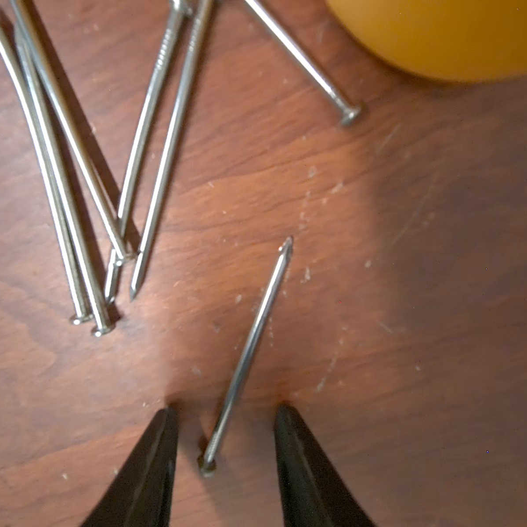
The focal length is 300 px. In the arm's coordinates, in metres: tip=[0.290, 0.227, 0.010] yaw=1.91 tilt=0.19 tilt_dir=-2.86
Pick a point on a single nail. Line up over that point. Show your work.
Single nail: at (250, 351)
Going straight down, the gripper lands at: (230, 427)
Gap right in the image ≈ 0.007 m
Gap up in the image ≈ 0.025 m
Image right, in the arm's axes = (cos(yaw), sin(yaw)) = (cos(1.91), sin(1.91)) = (-0.333, 0.943)
Image up, in the arm's axes = (-sin(yaw), cos(yaw)) = (-0.943, -0.333)
Move = gap right × image right + gap up × image up = 0.007 × (-0.333, 0.943) + 0.025 × (-0.943, -0.333) = (-0.026, -0.002) m
Target = tip + move = (0.290, 0.227) + (-0.026, -0.002) = (0.264, 0.225) m
Length of the move = √((-0.026)² + (-0.002)²) = 0.026 m
Lined up to begin with (within 0.02 m)? 0.026 ≥ 0.02, so no
